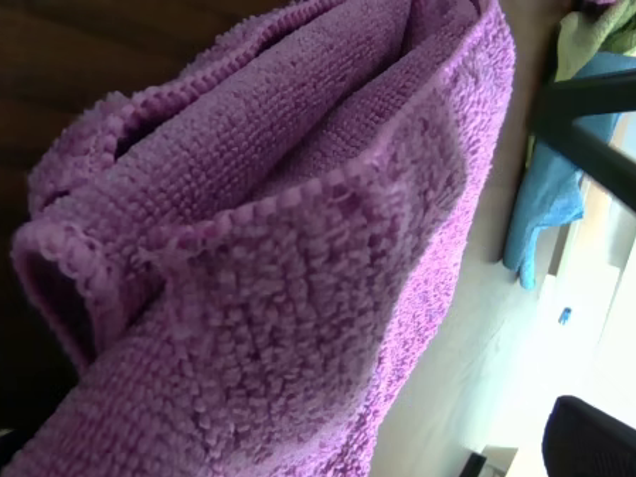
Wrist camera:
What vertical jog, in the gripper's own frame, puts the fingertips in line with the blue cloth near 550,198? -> 62 mm down
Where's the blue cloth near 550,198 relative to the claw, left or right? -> right
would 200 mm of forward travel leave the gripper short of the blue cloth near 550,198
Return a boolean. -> True
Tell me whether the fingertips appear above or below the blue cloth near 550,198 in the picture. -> Below
